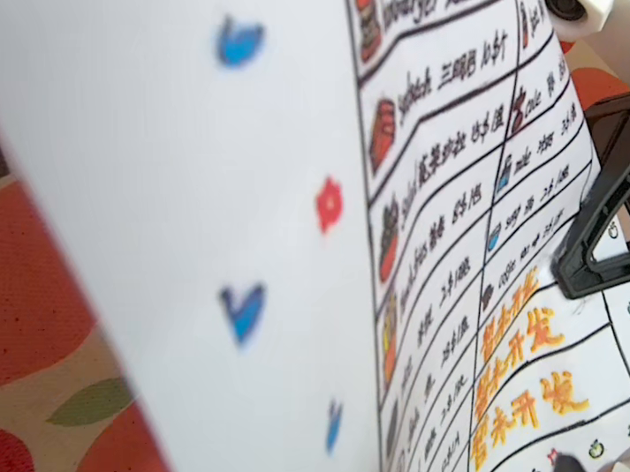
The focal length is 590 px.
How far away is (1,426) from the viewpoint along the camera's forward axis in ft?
1.448

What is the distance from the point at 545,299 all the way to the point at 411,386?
0.106 meters

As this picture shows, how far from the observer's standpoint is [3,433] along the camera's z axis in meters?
0.444

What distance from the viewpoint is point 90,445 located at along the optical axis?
50.1 cm

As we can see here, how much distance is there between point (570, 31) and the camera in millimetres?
202

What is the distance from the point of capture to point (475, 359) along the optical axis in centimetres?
16.2

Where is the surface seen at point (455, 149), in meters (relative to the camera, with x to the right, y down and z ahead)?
(0.025, -0.015, 0.103)

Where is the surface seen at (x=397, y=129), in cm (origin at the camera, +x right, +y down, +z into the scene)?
(1.1, -1.4, 8.0)

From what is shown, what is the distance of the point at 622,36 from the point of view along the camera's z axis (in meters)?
0.201

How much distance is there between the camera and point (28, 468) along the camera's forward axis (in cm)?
46.7

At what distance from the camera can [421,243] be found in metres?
0.100

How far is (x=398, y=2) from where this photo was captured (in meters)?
0.074

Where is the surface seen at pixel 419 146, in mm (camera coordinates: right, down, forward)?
(16, -13, 89)

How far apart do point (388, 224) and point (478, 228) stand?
2.05 inches

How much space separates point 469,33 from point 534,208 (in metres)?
0.078
